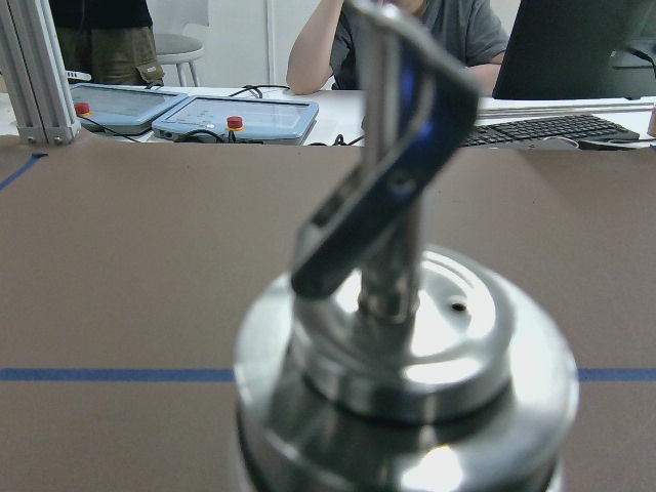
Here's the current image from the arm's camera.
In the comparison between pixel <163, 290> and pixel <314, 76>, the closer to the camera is pixel <163, 290>.
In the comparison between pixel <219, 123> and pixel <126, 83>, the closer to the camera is pixel <219, 123>.
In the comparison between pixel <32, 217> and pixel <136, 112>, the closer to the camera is pixel <32, 217>.
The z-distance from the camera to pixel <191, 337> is 32.3 cm.
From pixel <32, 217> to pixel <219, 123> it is 51.7 cm.
